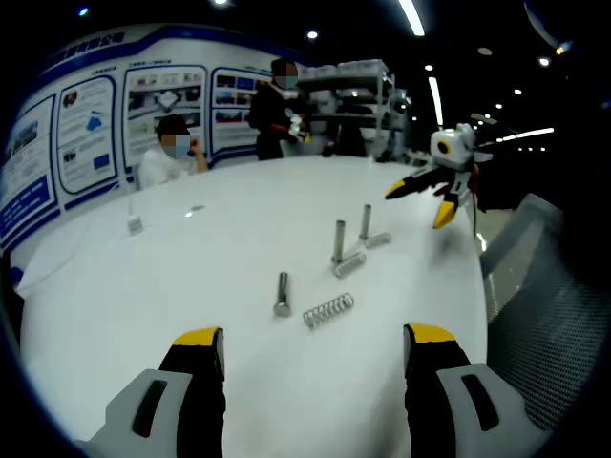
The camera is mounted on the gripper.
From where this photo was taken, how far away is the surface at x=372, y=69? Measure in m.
around 1.690 metres
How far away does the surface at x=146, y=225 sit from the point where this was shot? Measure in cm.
around 35.9 centimetres
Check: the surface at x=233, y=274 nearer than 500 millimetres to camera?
yep
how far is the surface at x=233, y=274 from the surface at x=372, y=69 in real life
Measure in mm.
around 2581 millimetres
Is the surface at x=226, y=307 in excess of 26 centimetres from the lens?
nope
